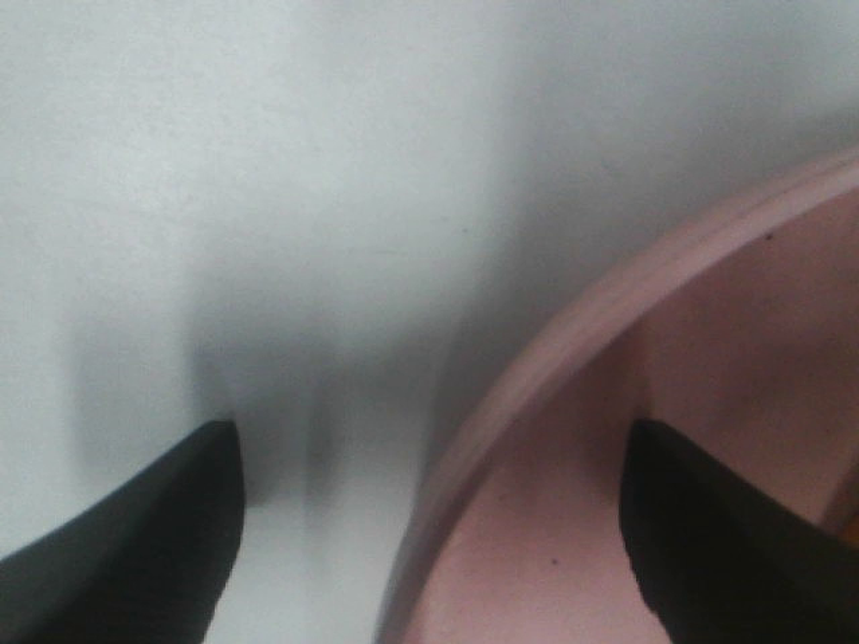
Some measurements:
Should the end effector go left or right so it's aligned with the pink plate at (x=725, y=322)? Right
